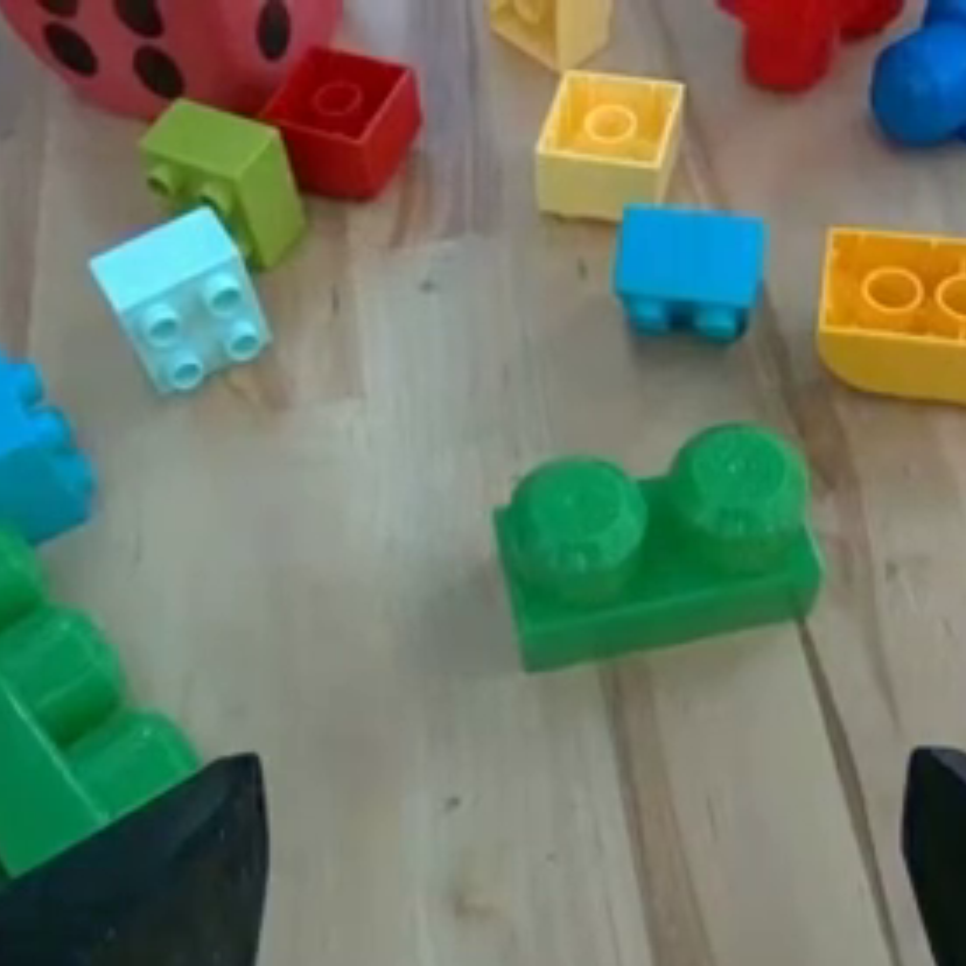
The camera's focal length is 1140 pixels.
Prompt: Is the green brick at (663, 561) narrow enough for the robot's fingers, which open to 3 inches? (yes/no)
Response: yes

Prompt: Considering only horizontal position, should the green brick at (663, 561) be moved right or left to be centred in the frame?
Response: left

